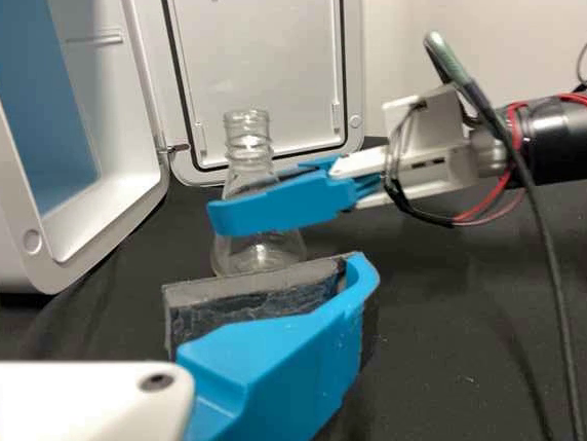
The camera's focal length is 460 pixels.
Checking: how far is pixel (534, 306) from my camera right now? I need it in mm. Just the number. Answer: 324
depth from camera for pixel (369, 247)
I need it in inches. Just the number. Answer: 16.5
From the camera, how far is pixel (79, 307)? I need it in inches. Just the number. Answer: 14.5
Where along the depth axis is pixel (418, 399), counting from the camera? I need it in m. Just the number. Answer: 0.260
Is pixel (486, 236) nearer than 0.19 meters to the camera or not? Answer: no
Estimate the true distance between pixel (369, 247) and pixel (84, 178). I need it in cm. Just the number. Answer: 34.5
